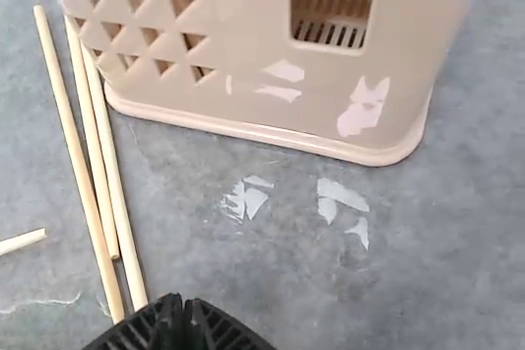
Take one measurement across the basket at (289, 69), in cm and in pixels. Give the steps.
True size ~ 13.3 cm
Edge pixels: (106, 82), (433, 82)
Size in the image = 433 - 106 = 327 px
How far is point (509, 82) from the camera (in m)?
0.189
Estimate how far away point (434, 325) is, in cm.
15.8
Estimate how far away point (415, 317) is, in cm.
16.0
